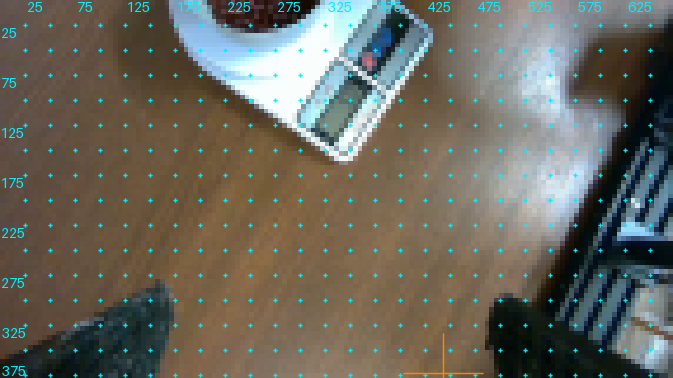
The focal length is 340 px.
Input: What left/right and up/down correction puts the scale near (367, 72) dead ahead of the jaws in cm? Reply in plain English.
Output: Before approaching the scale near (367, 72), the arm must first move 2.8 centimetres to the right and 3.1 centimetres up.
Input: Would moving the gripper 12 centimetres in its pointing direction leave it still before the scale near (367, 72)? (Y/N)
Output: Y
